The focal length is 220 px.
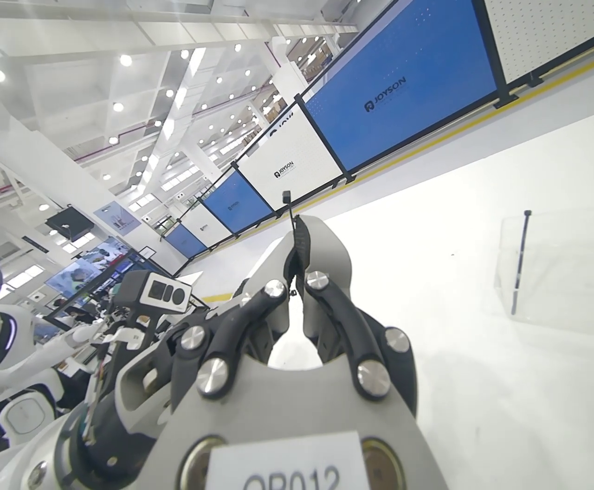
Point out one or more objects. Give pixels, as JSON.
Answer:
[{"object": "clear box", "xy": [543, 297]}, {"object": "thin black zip tie", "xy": [288, 206]}]

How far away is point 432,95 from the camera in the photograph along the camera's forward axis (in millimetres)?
1765

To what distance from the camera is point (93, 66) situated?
415.9 cm

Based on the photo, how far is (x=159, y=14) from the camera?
13.992 feet

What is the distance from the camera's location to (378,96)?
190.1 cm

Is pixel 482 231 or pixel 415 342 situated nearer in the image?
pixel 415 342

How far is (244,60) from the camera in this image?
623.7 centimetres

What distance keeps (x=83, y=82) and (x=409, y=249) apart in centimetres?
688.7

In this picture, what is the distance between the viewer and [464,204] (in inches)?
12.36

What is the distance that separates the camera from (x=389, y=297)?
0.920ft

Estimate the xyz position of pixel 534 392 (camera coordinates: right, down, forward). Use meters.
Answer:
(0.166, 0.113, 0.146)

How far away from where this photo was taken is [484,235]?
259mm

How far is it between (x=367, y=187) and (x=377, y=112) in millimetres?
711

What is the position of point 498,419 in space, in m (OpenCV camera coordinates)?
(0.142, 0.133, 0.148)

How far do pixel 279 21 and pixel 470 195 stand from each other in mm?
8833

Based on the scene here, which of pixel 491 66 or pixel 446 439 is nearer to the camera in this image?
pixel 446 439

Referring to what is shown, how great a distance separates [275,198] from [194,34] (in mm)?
4870

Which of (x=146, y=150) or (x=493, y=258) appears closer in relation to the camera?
(x=493, y=258)
